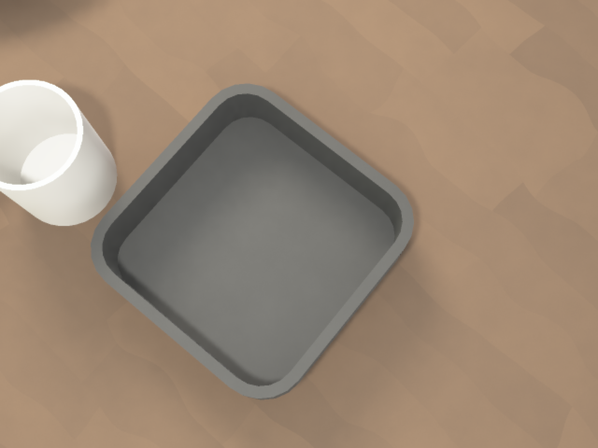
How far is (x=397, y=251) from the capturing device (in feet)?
1.512

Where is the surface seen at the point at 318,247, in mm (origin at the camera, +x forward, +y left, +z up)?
(502, -13, -16)

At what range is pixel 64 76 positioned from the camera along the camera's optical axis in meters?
0.536

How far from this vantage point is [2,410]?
18.89 inches

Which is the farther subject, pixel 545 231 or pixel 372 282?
pixel 545 231

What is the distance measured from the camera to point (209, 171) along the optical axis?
1.691 ft

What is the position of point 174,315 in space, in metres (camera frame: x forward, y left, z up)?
(0.491, 0.082, -0.060)

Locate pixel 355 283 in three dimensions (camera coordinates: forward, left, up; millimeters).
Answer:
(496, -37, -39)

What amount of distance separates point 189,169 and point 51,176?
10.9cm

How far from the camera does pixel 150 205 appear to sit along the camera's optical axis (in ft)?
1.648

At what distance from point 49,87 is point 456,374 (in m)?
0.308

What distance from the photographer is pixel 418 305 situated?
1.626 feet

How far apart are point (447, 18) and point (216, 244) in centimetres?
23.5

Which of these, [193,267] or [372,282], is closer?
[372,282]

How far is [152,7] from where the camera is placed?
0.550 metres

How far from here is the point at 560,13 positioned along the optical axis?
54.8 cm

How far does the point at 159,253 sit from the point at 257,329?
84 mm

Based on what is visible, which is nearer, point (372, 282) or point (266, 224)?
point (372, 282)

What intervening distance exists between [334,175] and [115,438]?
22.3 cm

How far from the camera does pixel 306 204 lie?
1.671 feet

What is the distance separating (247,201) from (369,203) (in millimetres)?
83
